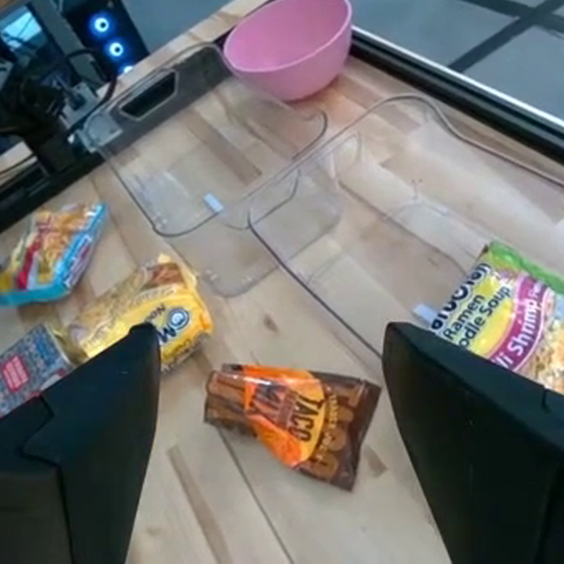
[request] How far off is the snack packet at (38,276) from whoever took this picture? Measure in mm. Roughly is fine. Say it as you would aloud.
[reply] five hundred sixty millimetres
[request] How long would the snack packet at (38,276) be if I held it up to a ruler? Measure in mm. Roughly is fine. Say it as you would aloud.
[reply] one hundred twenty-seven millimetres
[request] Tell me the distance from the camera to the ramen noodle packet at (531,322). Measure in mm. Roughly is fine. Say it as you would aloud.
[reply] three hundred thirty-two millimetres
